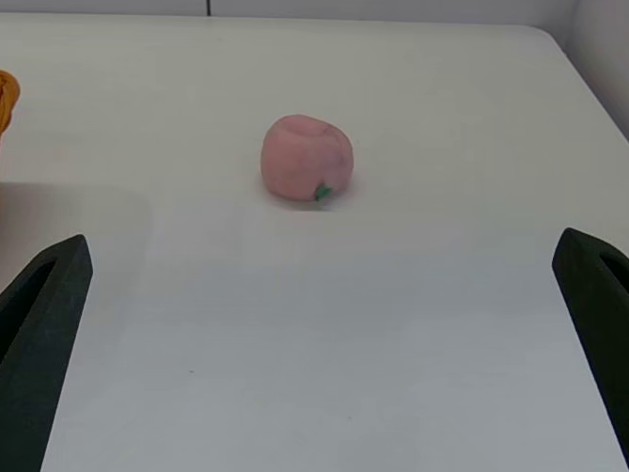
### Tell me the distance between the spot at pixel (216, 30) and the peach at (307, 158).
30.4 cm.

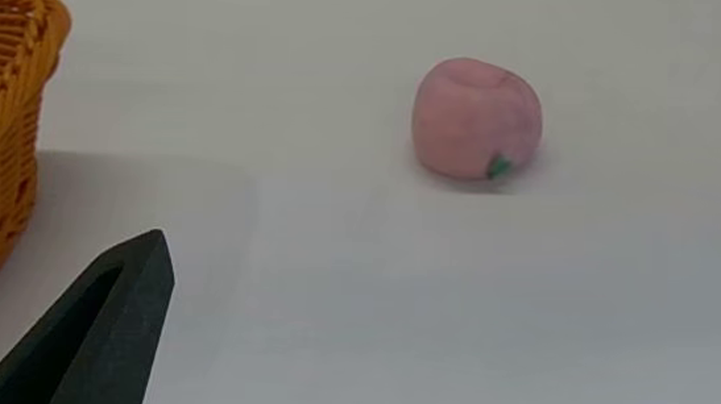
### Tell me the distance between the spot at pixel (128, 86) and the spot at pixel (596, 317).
28.9 cm.

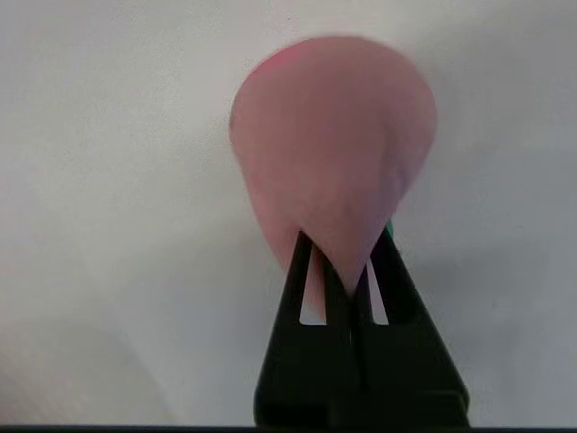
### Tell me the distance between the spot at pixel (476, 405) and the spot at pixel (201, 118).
17.5 cm.

